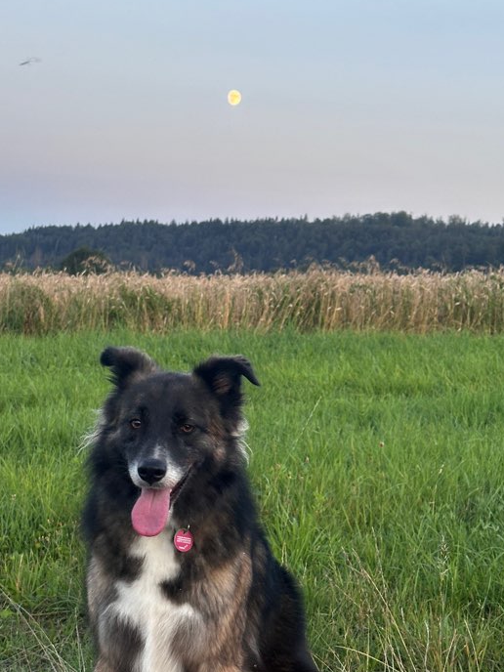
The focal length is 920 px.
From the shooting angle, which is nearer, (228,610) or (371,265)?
(228,610)

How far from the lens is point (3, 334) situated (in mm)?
14763

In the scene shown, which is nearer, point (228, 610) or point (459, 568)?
point (228, 610)

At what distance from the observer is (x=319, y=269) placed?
56.0 feet

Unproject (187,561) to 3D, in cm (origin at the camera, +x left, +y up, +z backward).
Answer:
(23, -80, -322)

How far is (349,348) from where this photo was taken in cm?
1304

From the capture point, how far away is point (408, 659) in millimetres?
4119

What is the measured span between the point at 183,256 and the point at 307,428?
71.1 feet

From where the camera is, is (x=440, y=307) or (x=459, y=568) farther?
(x=440, y=307)

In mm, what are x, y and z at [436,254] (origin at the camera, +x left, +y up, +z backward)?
(-5710, 2524, -28818)

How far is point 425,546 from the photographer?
17.2ft

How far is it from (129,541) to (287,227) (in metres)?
37.2

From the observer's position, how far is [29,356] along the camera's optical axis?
12.2 meters

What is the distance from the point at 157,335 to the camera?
1405cm

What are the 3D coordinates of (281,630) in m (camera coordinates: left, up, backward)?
(-0.11, -1.13, -3.49)

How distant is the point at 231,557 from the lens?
10.8ft

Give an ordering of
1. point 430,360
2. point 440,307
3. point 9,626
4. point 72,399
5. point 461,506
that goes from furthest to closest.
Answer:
1. point 440,307
2. point 430,360
3. point 72,399
4. point 461,506
5. point 9,626

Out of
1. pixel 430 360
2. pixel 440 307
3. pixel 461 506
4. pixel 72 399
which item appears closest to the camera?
pixel 461 506

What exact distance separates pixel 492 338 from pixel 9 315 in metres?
7.92

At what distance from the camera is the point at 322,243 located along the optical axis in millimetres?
38002

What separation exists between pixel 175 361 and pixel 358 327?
4.75 meters

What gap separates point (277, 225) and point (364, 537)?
35.5 m

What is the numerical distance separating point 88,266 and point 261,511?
45.7ft
